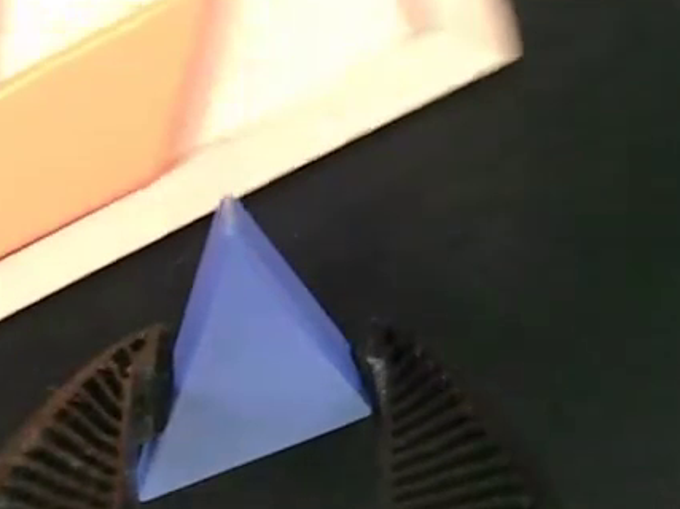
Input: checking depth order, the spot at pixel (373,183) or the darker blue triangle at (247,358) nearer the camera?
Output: the darker blue triangle at (247,358)
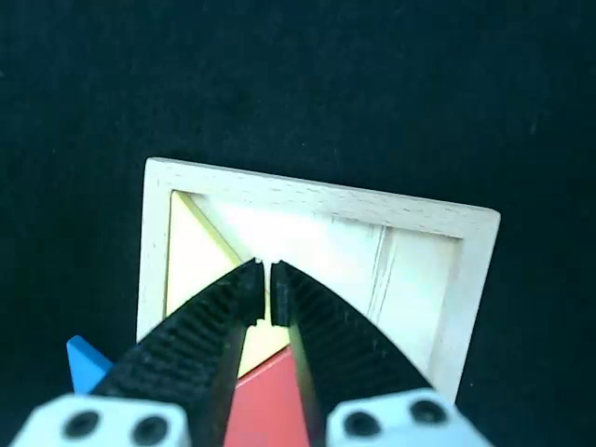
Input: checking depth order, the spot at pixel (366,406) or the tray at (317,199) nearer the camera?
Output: the spot at pixel (366,406)
